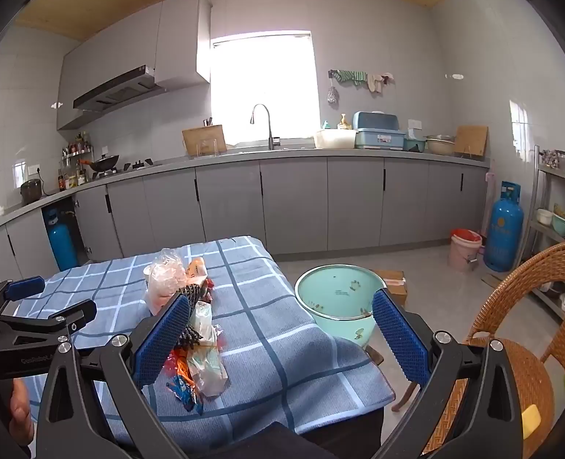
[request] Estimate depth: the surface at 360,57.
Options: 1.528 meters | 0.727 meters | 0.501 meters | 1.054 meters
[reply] 1.528 meters
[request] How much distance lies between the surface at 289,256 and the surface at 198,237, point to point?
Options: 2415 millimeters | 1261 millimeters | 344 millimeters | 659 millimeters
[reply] 659 millimeters
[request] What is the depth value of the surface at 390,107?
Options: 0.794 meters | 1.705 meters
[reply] 1.705 meters
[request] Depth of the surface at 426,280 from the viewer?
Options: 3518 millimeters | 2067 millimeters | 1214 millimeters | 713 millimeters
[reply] 1214 millimeters
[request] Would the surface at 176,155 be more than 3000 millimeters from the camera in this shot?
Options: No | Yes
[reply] No
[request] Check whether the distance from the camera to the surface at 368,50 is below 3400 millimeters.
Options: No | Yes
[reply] Yes
